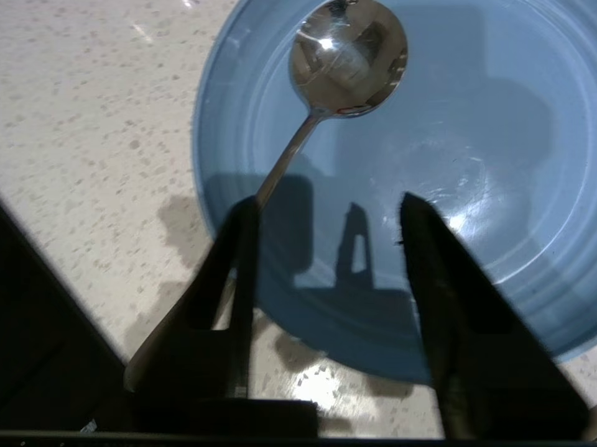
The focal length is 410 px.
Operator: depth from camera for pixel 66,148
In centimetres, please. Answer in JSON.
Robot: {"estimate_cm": 20.9}
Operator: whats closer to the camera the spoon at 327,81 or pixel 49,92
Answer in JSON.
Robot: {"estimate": "spoon at 327,81"}
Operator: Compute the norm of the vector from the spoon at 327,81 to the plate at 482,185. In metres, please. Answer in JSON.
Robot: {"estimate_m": 0.080}
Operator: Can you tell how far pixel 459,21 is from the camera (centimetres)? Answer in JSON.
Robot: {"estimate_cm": 17.6}
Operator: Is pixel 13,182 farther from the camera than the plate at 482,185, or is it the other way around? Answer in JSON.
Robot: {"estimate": "pixel 13,182"}
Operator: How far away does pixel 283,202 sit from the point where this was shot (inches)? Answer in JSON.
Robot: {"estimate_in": 7.2}
